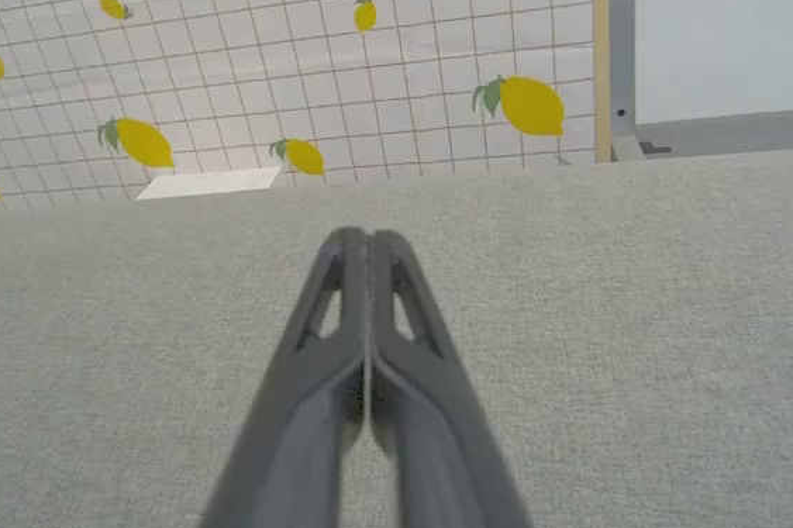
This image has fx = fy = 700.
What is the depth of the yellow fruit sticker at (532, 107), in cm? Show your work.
Physical size ≈ 11.3 cm
Endpoints: (485, 84), (562, 122)
Apparent size = √((562 - 485)² + (122 - 84)²) = 86 px
Depth = focal length · physical size / apparent size = 700 · 11.3 / 86 = 92.0 cm
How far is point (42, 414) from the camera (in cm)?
31.4
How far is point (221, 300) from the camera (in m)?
0.366
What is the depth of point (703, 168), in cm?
40.9
